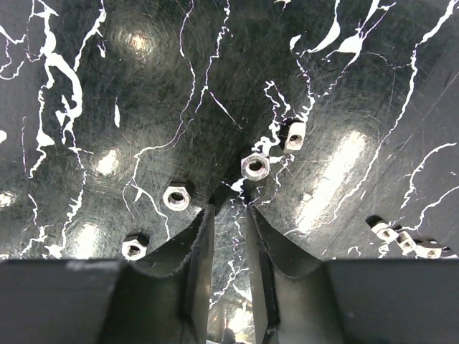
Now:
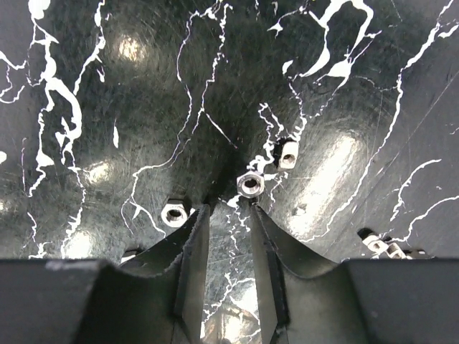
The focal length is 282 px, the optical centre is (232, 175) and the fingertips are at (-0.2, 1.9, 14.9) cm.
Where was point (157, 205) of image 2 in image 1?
[159, 188]
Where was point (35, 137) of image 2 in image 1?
[35, 115]
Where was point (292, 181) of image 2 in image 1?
[298, 164]
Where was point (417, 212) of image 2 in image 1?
[429, 199]
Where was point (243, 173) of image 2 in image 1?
[247, 154]
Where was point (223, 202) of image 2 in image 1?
[227, 186]
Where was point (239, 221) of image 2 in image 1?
[243, 206]
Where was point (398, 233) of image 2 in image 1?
[409, 221]
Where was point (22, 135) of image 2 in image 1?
[22, 114]
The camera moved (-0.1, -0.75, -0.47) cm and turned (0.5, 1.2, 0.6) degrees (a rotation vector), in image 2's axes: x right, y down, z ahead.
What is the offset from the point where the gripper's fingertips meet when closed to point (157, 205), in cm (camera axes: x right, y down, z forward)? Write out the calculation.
In image 1: (159, 188)
Lens distortion: small
With the camera's turn undone = (159, 188) rotated by (-0.5, -1.2, -0.6) degrees = (153, 191)
Parallax in y = 191 - 205 = -14 px
Pixels from centre = 191 - 175 = 16 px
Depth = (focal length × move down - pixels from centre × move ahead) / parallax = (282 × (-0.75) - 16 × (-0.47)) / (-14) = (-211.5 - (-7.52)) / (-14) = -203.98 / (-14) = 14.6 cm
Right of the camera = (x - centre x) × depth / focal length = (157 - 232) × 14.6 / 282 = -3.9 cm
Down from the camera = (y - centre y) × depth / focal length = (205 - 175) × 14.6 / 282 = 1.6 cm
From the fingertips = (right, down, depth) - fingertips = (-3.9, 1.6, 14.6) - (-0.2, 1.9, 14.9) = (-3.7, -0.3, -0.3) cm
Is that point where the fingertips would close? maybe
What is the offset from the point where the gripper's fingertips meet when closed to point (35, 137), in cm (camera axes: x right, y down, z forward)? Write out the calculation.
In image 1: (35, 115)
Lens distortion: small
With the camera's turn undone = (35, 115) rotated by (-0.5, -1.2, -0.6) degrees = (26, 119)
Parallax in y = 119 - 137 = -18 px
Pixels from centre = 119 - 175 = -56 px
Depth = (focal length × move down - pixels from centre × move ahead) / parallax = (282 × (-0.75) - (-56) × (-0.47)) / (-18) = (-211.5 - 26.32) / (-18) = -237.82 / (-18) = 13.2 cm
Right of the camera ≈ -9.4 cm
Down from the camera ≈ -1.8 cm
From the fingertips = (right, down, depth) - fingertips = (-9.4, -1.8, 13.2) - (-0.2, 1.9, 14.9) = (-9.2, -3.7, -1.7) cm
Is that point where the fingertips would close? no
